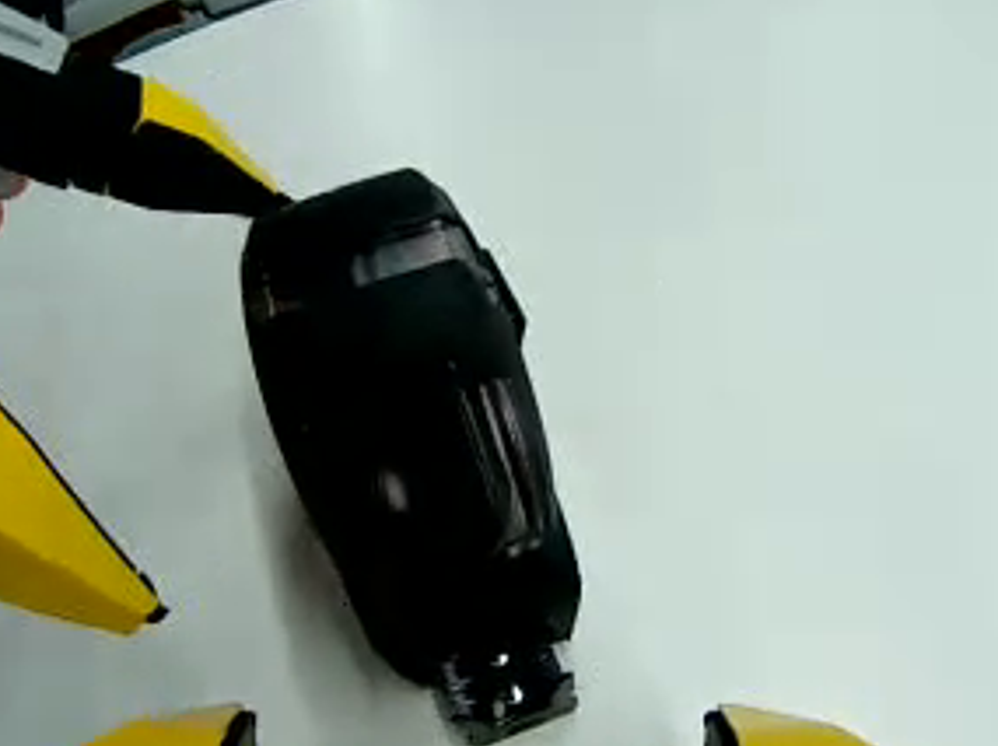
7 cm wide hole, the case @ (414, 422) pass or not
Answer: Yes
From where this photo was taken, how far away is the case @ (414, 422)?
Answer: I'd say 120 mm.
